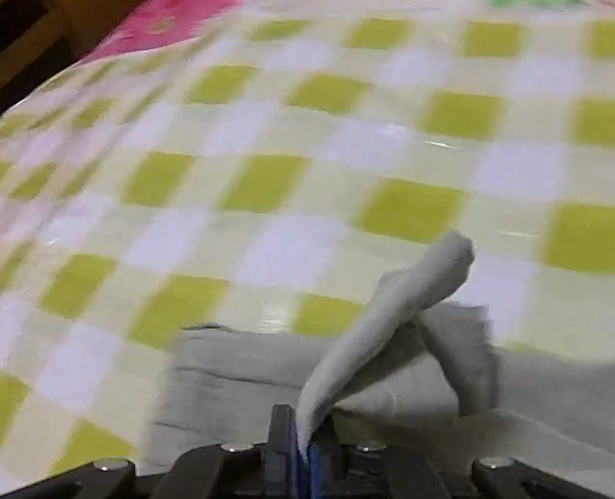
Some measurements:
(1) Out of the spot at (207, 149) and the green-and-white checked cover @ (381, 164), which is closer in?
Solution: The green-and-white checked cover @ (381, 164).
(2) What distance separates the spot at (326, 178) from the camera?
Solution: Around 0.385 metres.
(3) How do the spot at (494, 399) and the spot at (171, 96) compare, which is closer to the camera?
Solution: The spot at (494, 399).
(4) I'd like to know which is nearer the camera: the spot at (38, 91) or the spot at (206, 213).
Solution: The spot at (206, 213).
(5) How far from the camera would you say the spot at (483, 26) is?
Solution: Around 0.482 metres.
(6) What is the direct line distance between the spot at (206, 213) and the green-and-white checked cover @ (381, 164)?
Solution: Around 0.126 metres.
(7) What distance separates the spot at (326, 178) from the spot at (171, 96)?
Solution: Around 0.220 metres.
